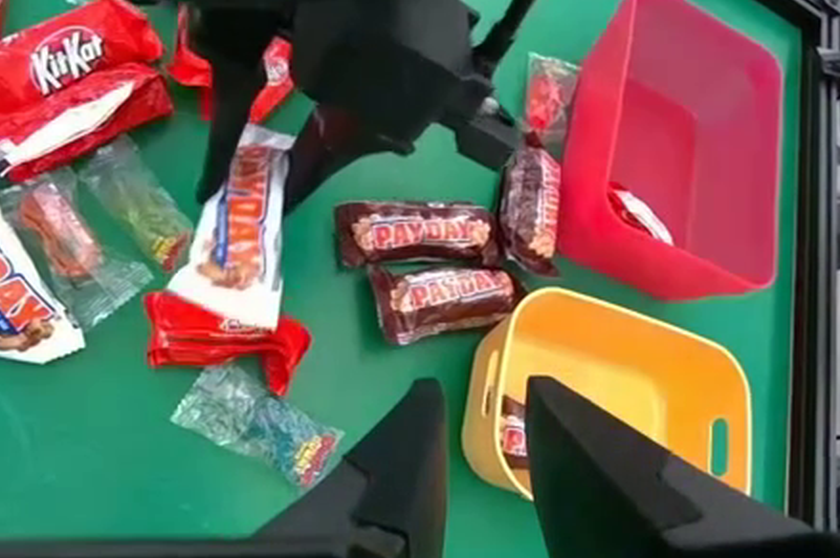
- the yellow tray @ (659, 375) horizontal offset from tool tip: Right 13.7 cm.
- the yellow tray forward distance from tips along the approach axis: 24.8 cm.
